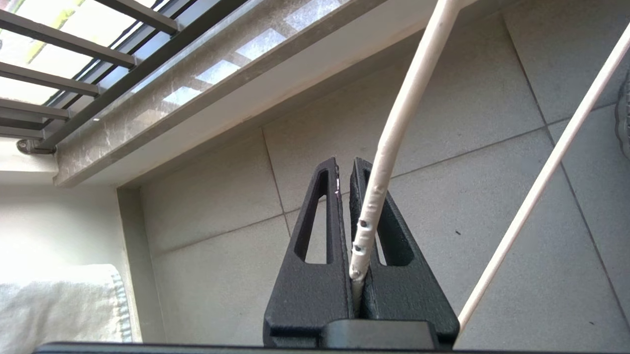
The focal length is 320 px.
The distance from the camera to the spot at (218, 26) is 59.3 cm.
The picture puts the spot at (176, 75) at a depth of 65.4 cm.
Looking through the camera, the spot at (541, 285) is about 58.8 cm away.
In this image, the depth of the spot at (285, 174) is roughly 86.3 cm.
